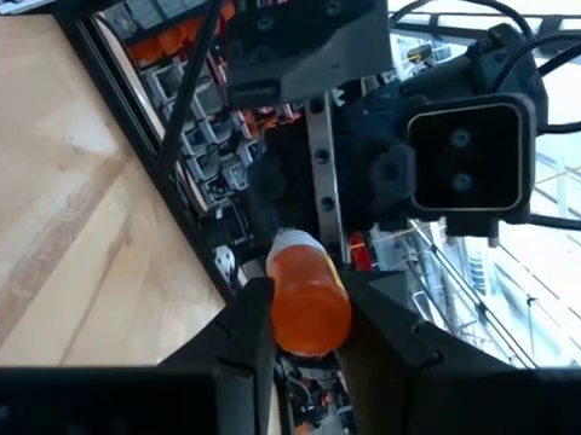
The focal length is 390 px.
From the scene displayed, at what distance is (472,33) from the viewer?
2525 mm

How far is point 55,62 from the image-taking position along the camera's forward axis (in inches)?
16.07

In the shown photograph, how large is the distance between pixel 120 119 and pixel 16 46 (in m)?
0.163

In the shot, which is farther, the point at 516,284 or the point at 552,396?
the point at 516,284

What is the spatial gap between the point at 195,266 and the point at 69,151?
275 mm

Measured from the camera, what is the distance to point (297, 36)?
0.128m

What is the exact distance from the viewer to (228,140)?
85.98 inches

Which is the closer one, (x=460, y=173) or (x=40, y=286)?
(x=460, y=173)

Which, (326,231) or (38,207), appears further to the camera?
(38,207)

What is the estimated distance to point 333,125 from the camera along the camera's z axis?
0.166 m

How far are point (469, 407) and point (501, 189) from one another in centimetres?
13.3

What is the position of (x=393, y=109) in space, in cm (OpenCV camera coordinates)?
(4.5, -4.7, 17.3)

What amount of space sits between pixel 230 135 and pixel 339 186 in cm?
210.2

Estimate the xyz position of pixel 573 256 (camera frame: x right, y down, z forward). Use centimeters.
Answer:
(242.2, 33.9, 350.0)

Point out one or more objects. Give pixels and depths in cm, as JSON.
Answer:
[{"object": "orange bottle", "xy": [309, 300], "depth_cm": 8.4}]

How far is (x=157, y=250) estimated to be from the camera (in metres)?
0.489

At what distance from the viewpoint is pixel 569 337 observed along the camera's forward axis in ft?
12.221

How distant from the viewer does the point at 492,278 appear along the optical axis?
14.636 feet
